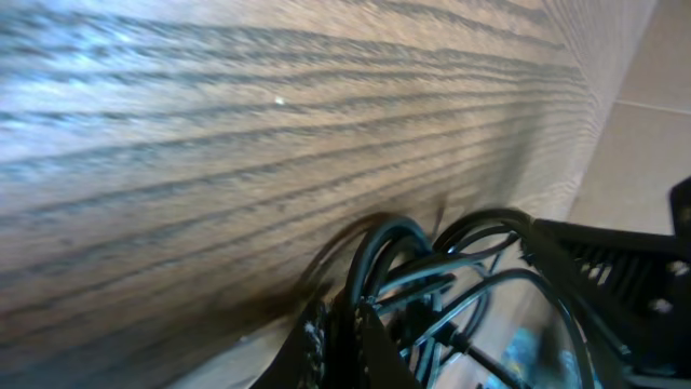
Q1. Depth reading at the point at column 474, row 66?
A1. 0.137m

Q2. In this picture, how far from the camera is the point at column 556, row 180?
A2. 0.446m

Q3. Which has more distance from the camera: the point at column 235, row 320 or the point at column 546, row 106?
A3. The point at column 546, row 106

Q4. Tell me how far into the scene the point at column 199, row 282 sits, measured from the camera.
A4. 0.072m

Q5. how far apart the point at column 112, row 218 and the point at column 199, row 282
A5. 0.023m

Q6. How far into the scene is the point at column 112, row 218, counting from the camera?
A6. 0.055m

